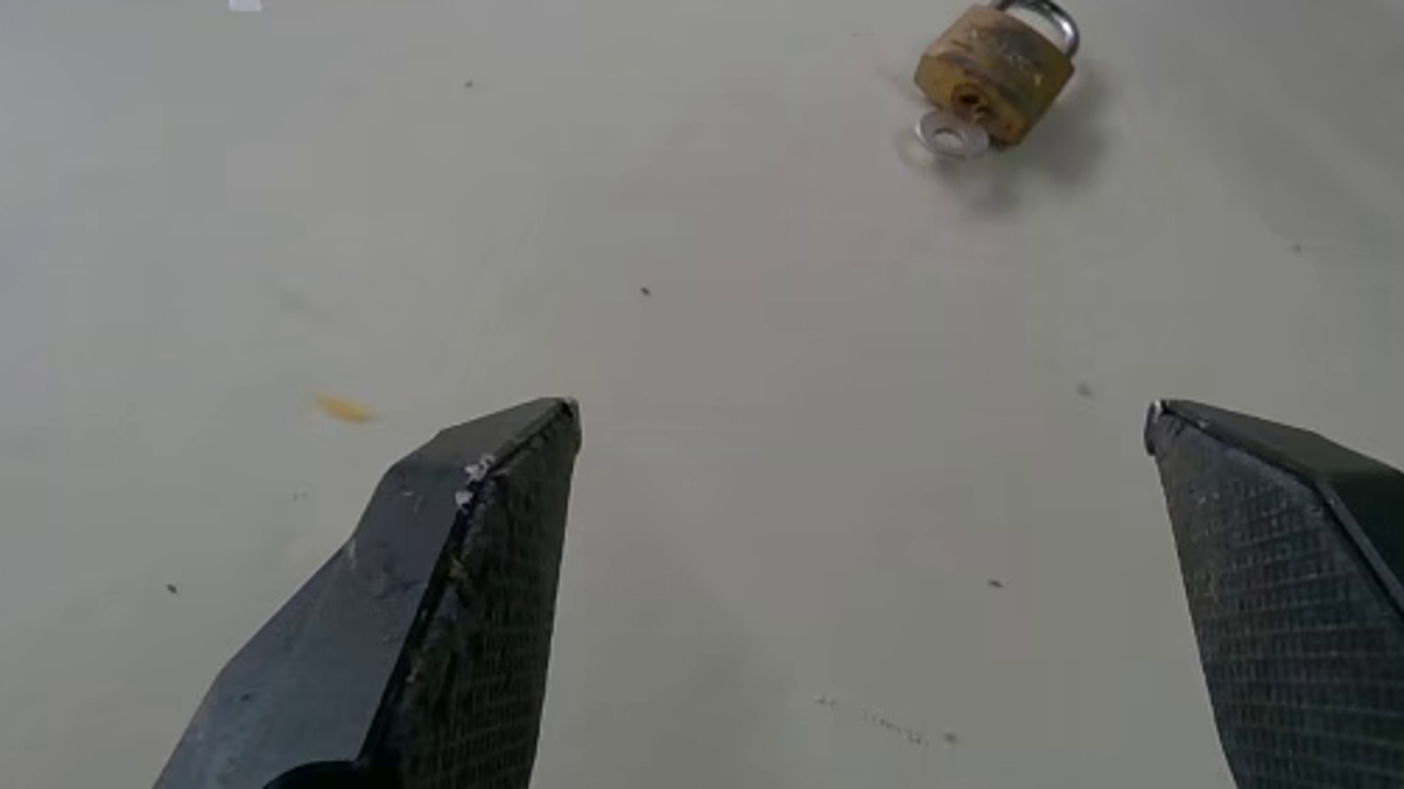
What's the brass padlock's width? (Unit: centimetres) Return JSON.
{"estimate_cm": 2.4}
